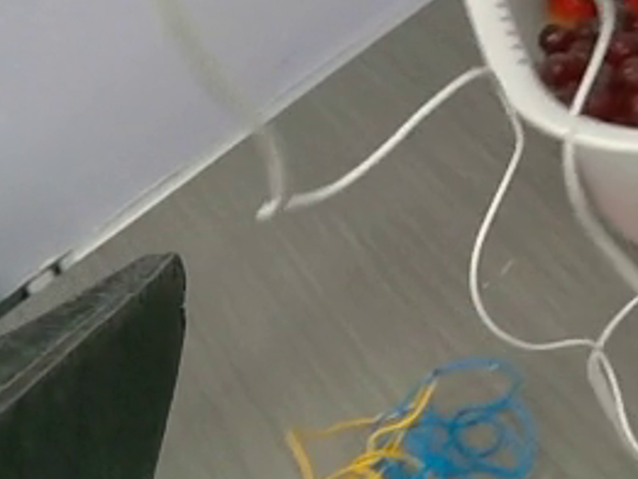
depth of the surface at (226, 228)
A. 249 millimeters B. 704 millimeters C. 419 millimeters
B
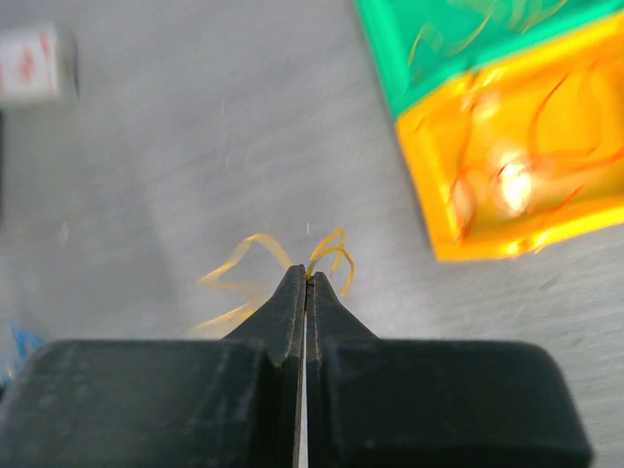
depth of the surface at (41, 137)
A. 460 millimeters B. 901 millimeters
A
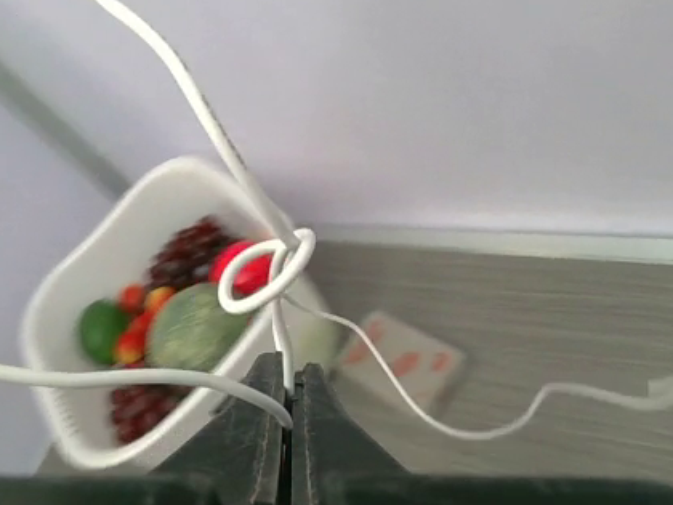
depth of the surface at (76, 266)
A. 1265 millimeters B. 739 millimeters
B
